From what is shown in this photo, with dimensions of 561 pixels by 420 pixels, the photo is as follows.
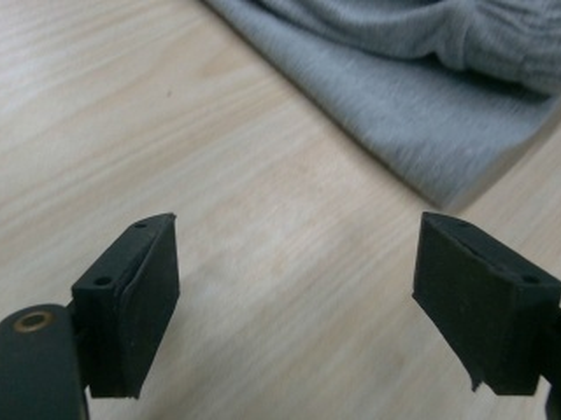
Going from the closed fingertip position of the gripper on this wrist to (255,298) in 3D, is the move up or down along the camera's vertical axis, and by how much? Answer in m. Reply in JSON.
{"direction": "down", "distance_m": 0.021}

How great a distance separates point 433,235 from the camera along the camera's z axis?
91 mm

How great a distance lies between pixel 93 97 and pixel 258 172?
0.074 m

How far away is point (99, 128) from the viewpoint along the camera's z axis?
0.144 m

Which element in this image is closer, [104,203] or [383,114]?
[104,203]

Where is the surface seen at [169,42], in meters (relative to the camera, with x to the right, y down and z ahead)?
(-0.051, -0.077, 0.172)

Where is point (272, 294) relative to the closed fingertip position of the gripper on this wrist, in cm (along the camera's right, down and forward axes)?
(-0.9, 2.0, 0.9)

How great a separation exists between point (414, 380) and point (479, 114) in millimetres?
124

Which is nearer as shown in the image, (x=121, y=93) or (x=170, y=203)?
(x=170, y=203)

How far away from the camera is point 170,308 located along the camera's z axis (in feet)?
0.326

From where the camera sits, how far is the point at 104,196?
0.430 feet

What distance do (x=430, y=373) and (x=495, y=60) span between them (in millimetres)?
133

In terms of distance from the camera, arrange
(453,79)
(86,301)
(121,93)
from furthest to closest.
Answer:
(453,79)
(121,93)
(86,301)

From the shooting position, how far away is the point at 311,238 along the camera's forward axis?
0.135 meters

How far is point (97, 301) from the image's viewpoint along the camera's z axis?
0.063 metres

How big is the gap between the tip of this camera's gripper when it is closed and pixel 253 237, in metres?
0.024

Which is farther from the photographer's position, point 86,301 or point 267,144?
point 267,144

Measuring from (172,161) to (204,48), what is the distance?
0.065 metres

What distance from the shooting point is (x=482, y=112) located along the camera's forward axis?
6.97 inches

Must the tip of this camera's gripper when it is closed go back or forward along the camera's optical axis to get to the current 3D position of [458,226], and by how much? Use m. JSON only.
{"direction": "back", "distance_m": 0.024}

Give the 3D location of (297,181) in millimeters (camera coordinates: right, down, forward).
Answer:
(6, -11, 146)

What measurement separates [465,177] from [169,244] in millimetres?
115

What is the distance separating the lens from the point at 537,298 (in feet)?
0.218

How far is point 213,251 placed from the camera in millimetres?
127

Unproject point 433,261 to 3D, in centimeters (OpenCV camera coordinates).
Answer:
(3.6, 1.2, 9.1)

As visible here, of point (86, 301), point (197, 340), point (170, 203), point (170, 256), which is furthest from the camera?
point (170, 203)
